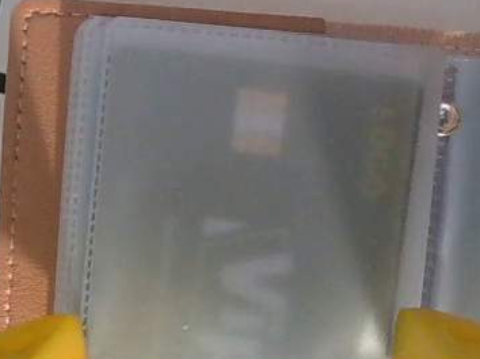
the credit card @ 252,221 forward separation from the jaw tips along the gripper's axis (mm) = 10
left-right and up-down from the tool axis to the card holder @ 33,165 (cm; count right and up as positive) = [-3.9, 2.3]
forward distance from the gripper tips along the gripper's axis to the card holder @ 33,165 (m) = 0.021
